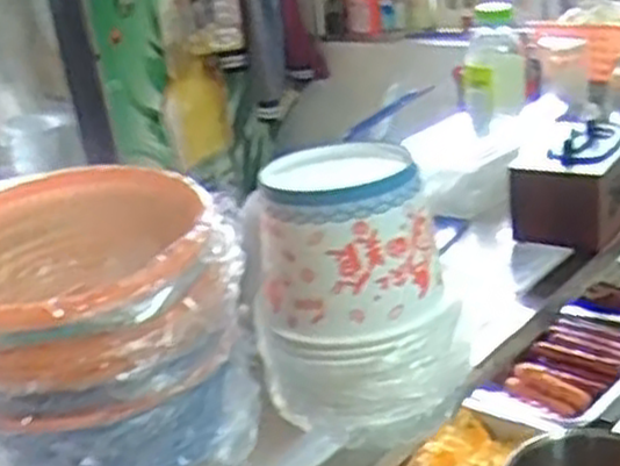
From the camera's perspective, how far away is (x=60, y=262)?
65.1 cm

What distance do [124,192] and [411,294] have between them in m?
0.202

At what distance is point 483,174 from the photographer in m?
0.920

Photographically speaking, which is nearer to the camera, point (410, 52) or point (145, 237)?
point (145, 237)

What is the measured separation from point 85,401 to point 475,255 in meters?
0.503

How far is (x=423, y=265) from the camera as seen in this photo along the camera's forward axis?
0.598 metres

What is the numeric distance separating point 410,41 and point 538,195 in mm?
1512

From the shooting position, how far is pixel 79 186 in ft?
2.057

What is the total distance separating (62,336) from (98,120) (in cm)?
175.3

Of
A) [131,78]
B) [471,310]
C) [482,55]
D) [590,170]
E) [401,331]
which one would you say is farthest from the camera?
[131,78]

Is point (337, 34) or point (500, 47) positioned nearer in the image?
point (500, 47)

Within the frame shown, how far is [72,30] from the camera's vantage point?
2019 millimetres

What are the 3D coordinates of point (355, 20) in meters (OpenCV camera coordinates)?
(0.116, -0.531, 2.320)

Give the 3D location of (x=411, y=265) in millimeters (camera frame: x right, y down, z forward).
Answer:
(66, 21, 589)

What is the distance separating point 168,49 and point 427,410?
1.692m

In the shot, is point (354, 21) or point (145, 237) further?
point (354, 21)

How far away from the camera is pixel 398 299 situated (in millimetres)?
590

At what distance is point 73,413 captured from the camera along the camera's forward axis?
20.38 inches

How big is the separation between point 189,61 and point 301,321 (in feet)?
5.505

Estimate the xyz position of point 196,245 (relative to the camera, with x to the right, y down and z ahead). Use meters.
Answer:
(-0.065, 0.008, 0.531)

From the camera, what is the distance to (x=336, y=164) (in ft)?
2.093

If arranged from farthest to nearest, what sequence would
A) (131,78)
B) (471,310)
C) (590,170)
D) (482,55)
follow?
(131,78)
(482,55)
(471,310)
(590,170)

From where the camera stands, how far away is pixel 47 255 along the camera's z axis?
0.653 metres
